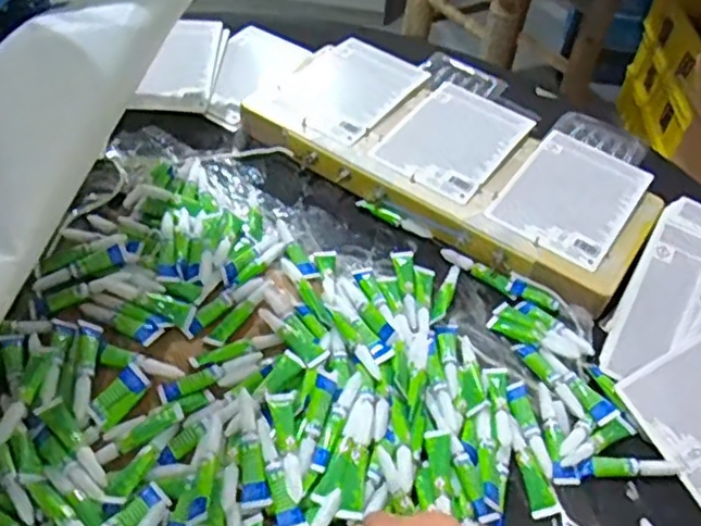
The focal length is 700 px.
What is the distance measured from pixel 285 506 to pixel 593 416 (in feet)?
0.844

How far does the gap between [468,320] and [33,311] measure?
374 millimetres

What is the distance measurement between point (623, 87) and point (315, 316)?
2.067 metres

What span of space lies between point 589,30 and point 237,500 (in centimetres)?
192.5

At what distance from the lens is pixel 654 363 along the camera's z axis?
0.586m

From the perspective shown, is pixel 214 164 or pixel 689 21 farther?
pixel 689 21

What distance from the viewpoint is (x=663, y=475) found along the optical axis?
0.545m

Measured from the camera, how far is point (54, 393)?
519mm

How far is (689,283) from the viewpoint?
625 mm

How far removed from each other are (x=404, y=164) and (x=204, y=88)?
263 millimetres

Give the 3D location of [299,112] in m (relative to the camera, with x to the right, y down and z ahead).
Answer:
(-0.055, -0.162, 0.757)

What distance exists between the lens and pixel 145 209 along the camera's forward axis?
666 millimetres

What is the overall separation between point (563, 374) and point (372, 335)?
16.3 centimetres

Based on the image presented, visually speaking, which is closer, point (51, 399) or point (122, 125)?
point (51, 399)

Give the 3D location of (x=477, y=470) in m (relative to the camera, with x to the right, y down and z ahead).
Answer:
(0.093, 0.152, 0.515)

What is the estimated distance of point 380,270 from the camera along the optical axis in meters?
0.664

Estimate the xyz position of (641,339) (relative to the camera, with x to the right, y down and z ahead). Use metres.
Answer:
(0.250, 0.066, 0.603)

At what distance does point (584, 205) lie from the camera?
68.1cm

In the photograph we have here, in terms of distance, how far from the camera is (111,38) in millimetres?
584

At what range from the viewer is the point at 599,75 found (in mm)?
2323

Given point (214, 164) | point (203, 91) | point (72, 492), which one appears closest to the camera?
point (72, 492)

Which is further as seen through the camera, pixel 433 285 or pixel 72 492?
pixel 433 285

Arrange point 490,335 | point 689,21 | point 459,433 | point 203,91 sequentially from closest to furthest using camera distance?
point 459,433 → point 490,335 → point 203,91 → point 689,21
